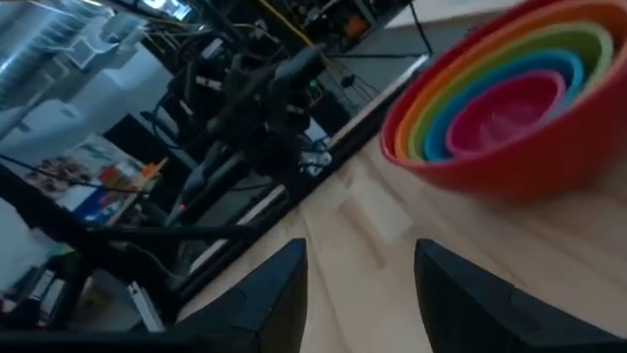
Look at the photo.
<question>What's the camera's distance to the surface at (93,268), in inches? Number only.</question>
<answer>27.7</answer>
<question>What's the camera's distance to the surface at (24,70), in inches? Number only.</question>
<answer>148.4</answer>
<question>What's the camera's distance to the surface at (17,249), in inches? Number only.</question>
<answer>130.6</answer>
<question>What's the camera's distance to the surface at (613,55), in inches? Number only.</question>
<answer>10.8</answer>
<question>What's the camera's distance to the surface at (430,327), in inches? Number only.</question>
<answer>3.4</answer>
